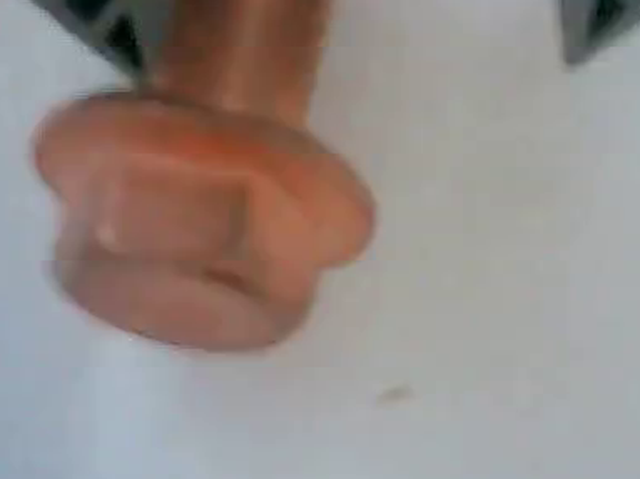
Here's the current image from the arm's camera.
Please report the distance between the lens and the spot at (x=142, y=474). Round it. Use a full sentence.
The distance from the camera to the spot at (x=142, y=474) comes out to 0.16 m.

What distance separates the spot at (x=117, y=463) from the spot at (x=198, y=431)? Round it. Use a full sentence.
The spot at (x=198, y=431) lies at a distance from the spot at (x=117, y=463) of about 0.02 m.

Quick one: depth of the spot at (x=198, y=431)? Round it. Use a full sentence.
Seen from the camera, the spot at (x=198, y=431) lies at a depth of 0.16 m.

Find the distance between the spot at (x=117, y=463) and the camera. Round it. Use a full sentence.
The distance between the lens and the spot at (x=117, y=463) is 0.16 m.

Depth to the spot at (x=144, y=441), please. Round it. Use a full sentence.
Along the camera's viewing axis, the spot at (x=144, y=441) is 0.16 m out.

